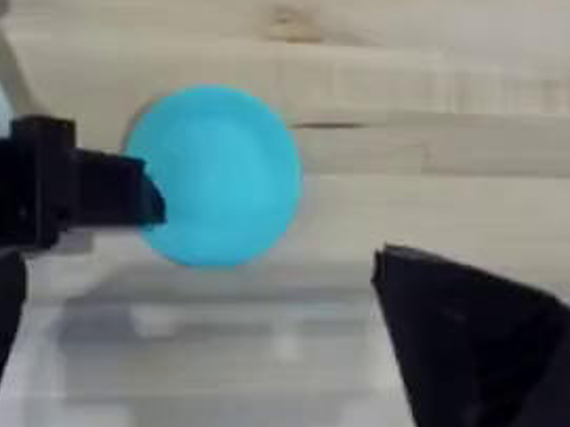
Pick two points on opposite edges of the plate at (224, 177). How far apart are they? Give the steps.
True size ~ 12.1 cm
Edges: (197, 85), (237, 264)
Apparent size = sqrt((237 - 197)**2 + (264 - 85)**2) = 183 px
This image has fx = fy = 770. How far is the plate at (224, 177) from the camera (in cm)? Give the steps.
Distance from the camera = focal length * true size / apparent size = 770 * 12.1 / 183 = 50.9 cm
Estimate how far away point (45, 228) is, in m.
0.373
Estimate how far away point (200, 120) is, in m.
0.506
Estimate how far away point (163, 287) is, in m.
0.495
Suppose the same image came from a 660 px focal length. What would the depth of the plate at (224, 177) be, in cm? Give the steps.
Distance from the camera = focal length * true size / apparent size = 660 * 12.1 / 183 = 43.6 cm
